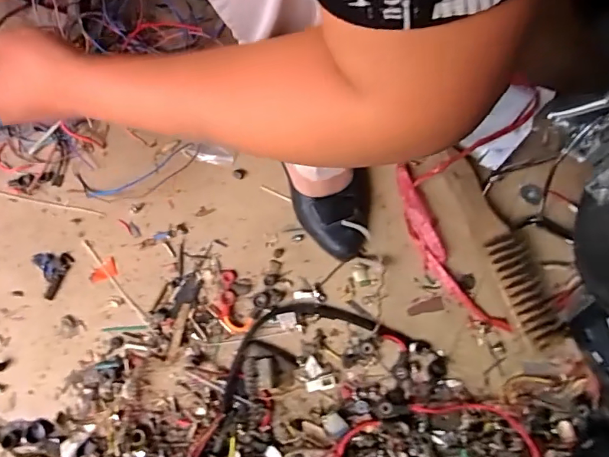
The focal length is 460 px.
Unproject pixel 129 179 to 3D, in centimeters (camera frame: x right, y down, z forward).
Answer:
(-21.6, -6.0, 53.7)

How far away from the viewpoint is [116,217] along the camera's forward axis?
20.37 inches

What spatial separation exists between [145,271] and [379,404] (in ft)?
0.935

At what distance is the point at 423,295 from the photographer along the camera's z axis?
0.551 metres

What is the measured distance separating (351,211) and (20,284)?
38.0 centimetres

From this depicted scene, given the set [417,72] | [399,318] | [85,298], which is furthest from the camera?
[399,318]

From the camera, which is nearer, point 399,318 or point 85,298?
point 85,298

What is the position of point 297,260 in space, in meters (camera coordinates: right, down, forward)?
(-0.012, 0.036, 0.537)

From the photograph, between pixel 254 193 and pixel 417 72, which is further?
pixel 254 193

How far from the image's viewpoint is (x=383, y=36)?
19.7cm

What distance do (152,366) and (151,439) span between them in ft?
0.224

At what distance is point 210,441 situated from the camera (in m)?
0.460

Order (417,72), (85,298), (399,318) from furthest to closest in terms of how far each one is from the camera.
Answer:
(399,318)
(85,298)
(417,72)

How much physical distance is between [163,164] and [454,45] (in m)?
0.427

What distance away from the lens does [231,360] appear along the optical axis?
49.3cm

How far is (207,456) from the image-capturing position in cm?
45.3

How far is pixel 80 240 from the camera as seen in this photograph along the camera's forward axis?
50.4cm

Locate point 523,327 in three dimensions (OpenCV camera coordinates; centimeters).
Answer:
(22.6, 10.3, 53.4)

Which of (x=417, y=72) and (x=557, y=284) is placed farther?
(x=557, y=284)

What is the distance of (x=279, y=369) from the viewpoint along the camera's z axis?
0.498 metres

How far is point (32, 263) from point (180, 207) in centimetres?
17.9

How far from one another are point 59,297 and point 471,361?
45.5 cm

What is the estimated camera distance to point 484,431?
0.509 metres
